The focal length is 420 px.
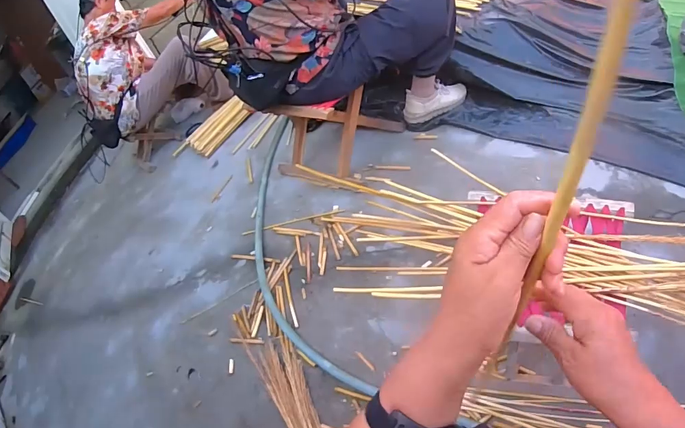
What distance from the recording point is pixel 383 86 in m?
1.564

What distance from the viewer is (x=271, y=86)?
1.010 meters

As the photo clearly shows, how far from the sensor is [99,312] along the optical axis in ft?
4.487

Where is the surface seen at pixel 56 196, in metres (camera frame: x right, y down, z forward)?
(-1.698, -0.150, 2.059)

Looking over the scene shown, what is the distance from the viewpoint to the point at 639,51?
1.054m

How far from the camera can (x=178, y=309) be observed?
46.76 inches

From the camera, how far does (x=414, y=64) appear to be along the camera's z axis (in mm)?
1102

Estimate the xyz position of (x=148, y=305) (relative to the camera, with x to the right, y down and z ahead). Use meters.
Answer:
(-0.649, 0.278, 1.264)

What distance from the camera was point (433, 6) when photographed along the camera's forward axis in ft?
3.192

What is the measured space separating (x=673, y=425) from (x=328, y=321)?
0.834 metres

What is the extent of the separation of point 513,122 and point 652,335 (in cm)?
74.6

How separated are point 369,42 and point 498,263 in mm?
862

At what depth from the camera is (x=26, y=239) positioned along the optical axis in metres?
1.972

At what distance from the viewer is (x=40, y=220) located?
78.61 inches

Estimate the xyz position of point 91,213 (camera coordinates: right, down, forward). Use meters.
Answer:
(-1.220, -0.035, 1.777)
